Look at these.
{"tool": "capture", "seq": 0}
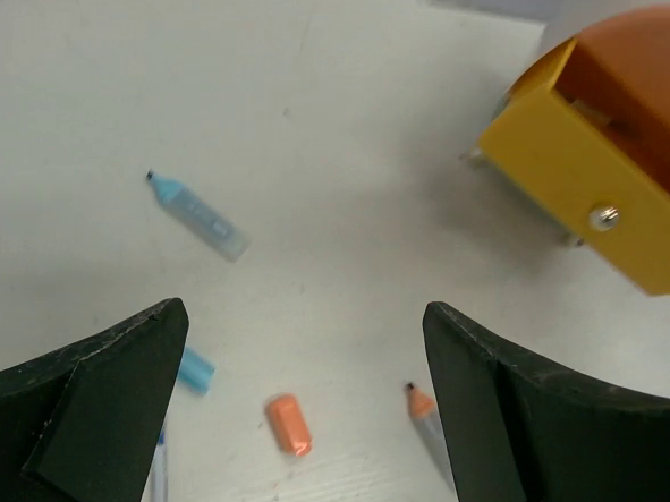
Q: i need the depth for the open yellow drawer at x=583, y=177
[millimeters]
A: 354
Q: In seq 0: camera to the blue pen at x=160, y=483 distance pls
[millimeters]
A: 306
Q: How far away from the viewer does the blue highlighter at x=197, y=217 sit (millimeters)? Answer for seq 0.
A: 367
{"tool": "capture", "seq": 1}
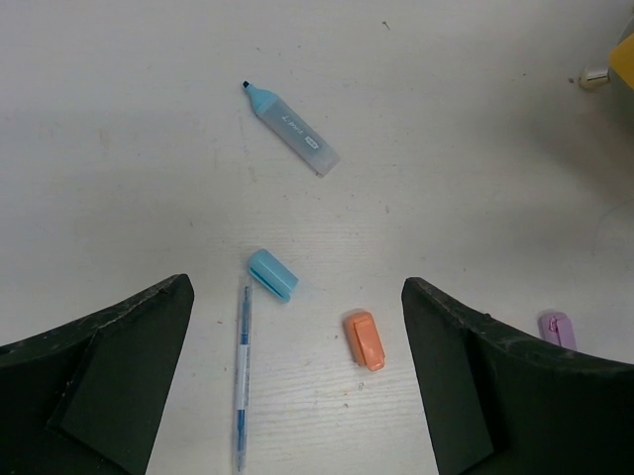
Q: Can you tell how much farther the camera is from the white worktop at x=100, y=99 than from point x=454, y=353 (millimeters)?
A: 211
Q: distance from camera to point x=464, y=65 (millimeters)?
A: 377
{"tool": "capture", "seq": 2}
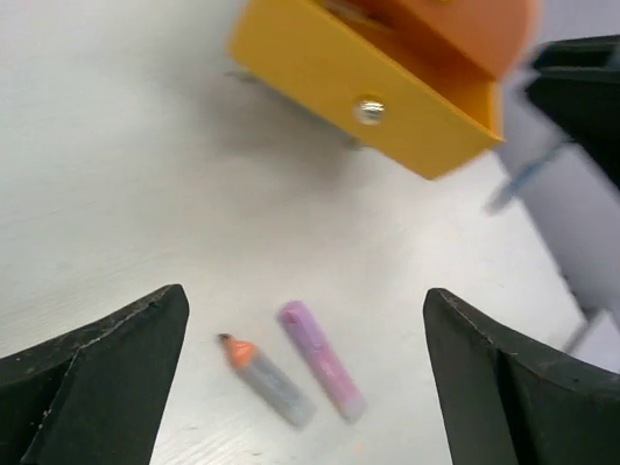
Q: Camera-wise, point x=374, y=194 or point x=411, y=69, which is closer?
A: point x=411, y=69
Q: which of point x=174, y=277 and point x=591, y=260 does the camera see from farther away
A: point x=591, y=260
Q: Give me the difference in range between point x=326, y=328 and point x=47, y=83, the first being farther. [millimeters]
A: 62
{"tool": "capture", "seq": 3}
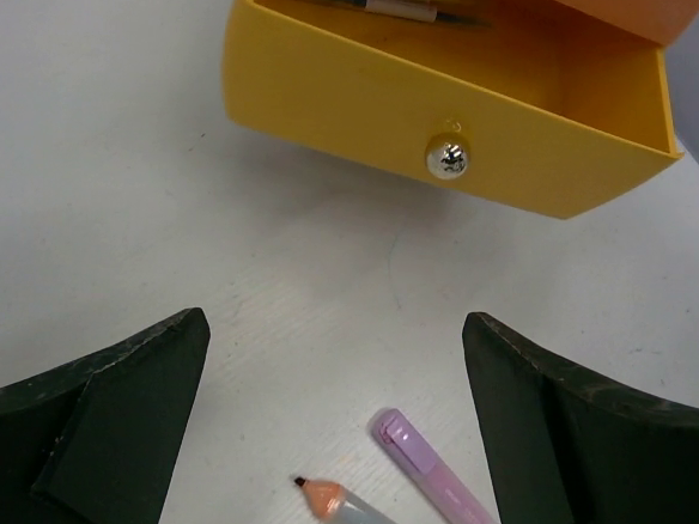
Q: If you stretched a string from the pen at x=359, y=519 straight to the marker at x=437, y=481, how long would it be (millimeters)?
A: 60
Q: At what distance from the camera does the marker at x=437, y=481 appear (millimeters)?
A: 313
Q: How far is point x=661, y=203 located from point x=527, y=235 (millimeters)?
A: 181
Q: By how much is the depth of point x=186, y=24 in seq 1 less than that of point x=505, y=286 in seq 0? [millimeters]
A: 151
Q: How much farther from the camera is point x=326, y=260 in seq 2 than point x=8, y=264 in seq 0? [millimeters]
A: 145
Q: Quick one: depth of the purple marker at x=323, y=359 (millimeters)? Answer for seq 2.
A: 407
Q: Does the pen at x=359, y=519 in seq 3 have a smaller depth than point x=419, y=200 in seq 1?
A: Yes.
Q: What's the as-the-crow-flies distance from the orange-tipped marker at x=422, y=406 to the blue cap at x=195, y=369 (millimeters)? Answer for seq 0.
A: 198
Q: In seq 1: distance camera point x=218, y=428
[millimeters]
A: 294
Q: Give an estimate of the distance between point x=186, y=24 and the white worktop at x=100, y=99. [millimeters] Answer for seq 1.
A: 97
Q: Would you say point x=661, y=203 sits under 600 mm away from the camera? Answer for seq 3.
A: Yes.
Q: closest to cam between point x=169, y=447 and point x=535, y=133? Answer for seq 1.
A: point x=169, y=447
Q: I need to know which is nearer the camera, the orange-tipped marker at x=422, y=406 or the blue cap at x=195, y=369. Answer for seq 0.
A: blue cap
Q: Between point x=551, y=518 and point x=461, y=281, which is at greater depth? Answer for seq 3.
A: point x=461, y=281
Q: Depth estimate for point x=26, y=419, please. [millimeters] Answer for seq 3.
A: 69
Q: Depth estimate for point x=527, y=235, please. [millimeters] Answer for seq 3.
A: 409
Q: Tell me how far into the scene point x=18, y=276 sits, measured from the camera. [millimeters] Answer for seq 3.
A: 280
